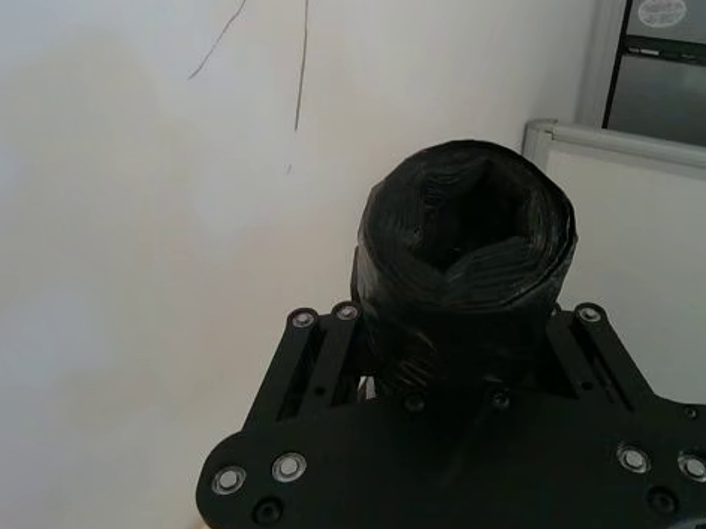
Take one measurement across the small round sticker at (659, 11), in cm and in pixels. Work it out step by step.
Physical span ≈ 7.5 cm
Opposite edges: (637, 11), (685, 11)
Apparent span = 685 - 637 = 48 px
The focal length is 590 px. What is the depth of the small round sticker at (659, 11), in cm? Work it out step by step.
Depth = focal length · physical span / apparent span = 590 · 7.5 / 48 = 92.2 cm
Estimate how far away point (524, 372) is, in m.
0.135
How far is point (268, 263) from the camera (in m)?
0.353
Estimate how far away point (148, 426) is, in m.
0.302
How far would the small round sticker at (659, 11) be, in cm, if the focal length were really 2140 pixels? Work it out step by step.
Depth = focal length · physical span / apparent span = 2140 · 7.5 / 48 = 334.4 cm
